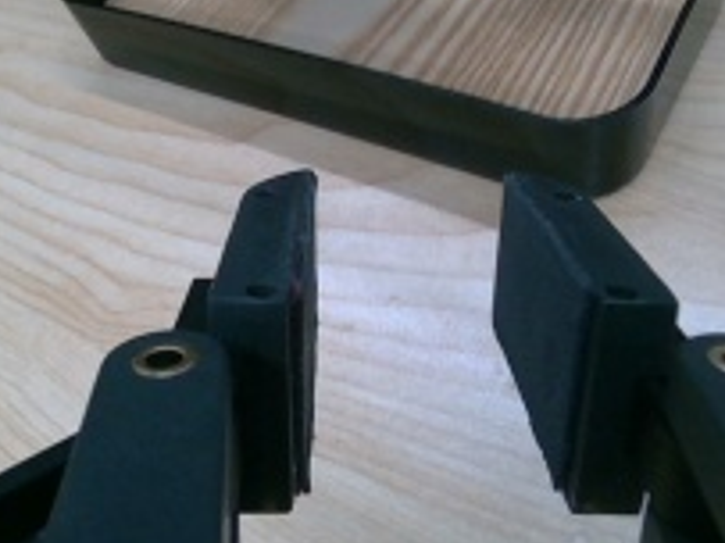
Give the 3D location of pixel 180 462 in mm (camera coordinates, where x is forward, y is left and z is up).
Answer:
(59, 14, -14)

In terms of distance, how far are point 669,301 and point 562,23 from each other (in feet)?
0.531

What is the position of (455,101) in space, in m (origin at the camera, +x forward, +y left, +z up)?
(0.183, -0.022, 0.040)

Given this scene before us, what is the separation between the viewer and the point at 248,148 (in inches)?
9.09

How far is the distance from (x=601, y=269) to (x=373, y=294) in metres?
0.116

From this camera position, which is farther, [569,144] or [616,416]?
[569,144]

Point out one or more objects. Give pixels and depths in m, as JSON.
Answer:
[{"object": "tray", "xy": [394, 105], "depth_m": 0.198}]

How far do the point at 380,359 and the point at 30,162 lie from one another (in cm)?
14.3

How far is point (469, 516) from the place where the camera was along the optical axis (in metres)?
0.162

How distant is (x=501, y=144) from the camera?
0.187m

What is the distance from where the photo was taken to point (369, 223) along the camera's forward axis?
0.676 feet

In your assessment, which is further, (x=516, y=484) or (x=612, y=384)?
(x=516, y=484)

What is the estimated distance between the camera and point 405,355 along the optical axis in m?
0.183

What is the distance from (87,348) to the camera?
205mm

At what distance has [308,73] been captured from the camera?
0.207 m

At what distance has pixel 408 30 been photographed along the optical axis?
230 millimetres

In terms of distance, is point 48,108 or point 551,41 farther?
point 48,108

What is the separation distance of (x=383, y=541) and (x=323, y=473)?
20 mm
